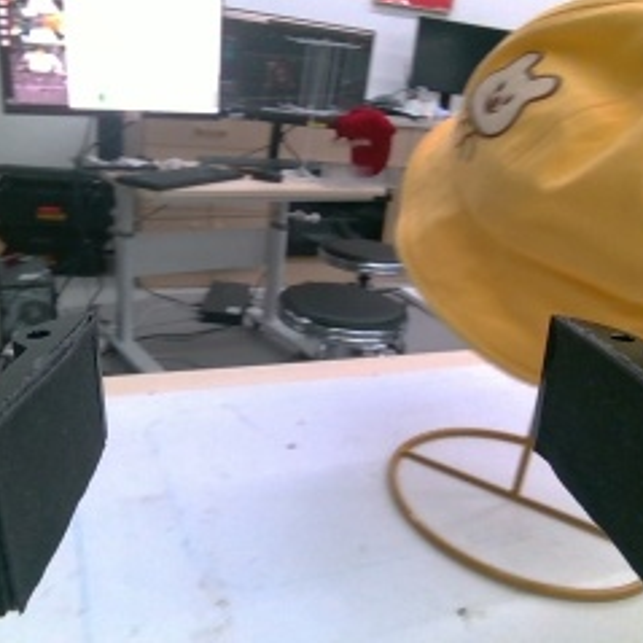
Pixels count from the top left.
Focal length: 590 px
[request] Need depth of the hat @ (364, 125) from the camera.
[A] 1.7 meters [B] 3.1 meters
[reply] A
[request] For a 0.3 meters opening, is the hat @ (364, 125) narrow enough?
[A] Yes [B] No
[reply] A
